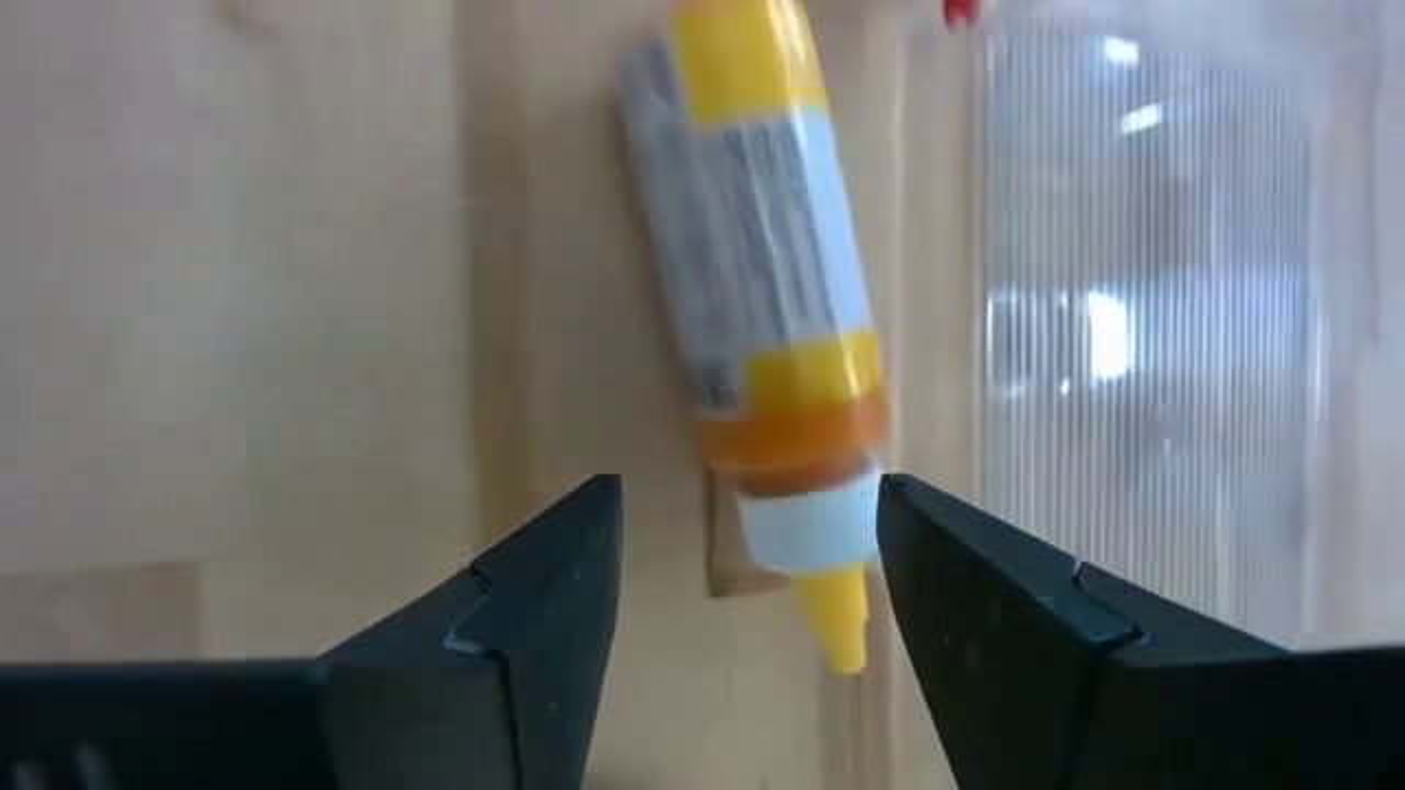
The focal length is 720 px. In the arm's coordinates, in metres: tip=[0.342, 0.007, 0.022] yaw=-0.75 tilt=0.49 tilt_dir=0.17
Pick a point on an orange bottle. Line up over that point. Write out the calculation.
Orange bottle: at (756, 251)
Where the gripper would land: (748, 511)
Error right in the image ≈ -0.004 m
Error up in the image ≈ 0.040 m
Image right, in the arm's axes = (cos(yaw), sin(yaw)) = (cos(-0.75), sin(-0.75)) = (0.732, -0.682)
Image up, in the arm's axes = (-sin(yaw), cos(yaw)) = (0.682, 0.732)
Move = error right × image right + error up × image up = -0.004 × (0.732, -0.682) + 0.040 × (0.682, 0.732) = (0.024, 0.032) m
Goal = tip + move = (0.342, 0.007) + (0.024, 0.032) = (0.366, 0.039) m
Length of the move = √(0.024² + 0.032²) = 0.040 m
Lined up before the move (within 0.02 m)? 0.040 ≥ 0.02, so no
